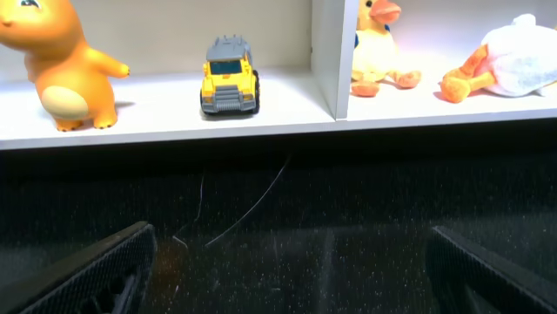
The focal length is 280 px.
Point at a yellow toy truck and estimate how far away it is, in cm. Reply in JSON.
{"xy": [231, 81], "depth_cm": 28.5}
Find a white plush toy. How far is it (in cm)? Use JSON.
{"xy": [509, 68], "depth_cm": 29.8}
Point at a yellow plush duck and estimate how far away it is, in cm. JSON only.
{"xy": [376, 62], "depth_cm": 35.7}
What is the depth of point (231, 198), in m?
0.346
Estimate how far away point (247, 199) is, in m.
0.344
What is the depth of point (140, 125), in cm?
30.7
